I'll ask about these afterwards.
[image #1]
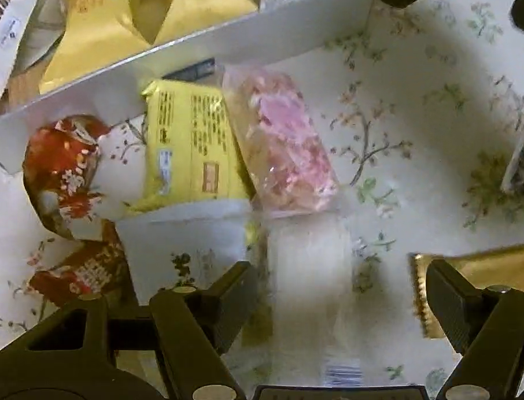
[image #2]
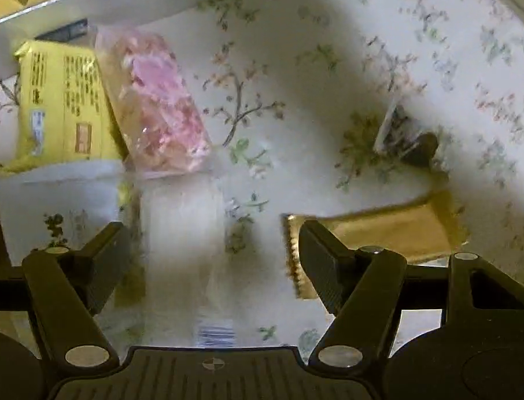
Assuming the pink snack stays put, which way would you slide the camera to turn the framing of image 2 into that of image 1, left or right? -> Left.
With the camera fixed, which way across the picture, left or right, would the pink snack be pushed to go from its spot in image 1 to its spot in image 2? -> Left.
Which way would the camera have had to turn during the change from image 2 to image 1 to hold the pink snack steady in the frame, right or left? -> Right.
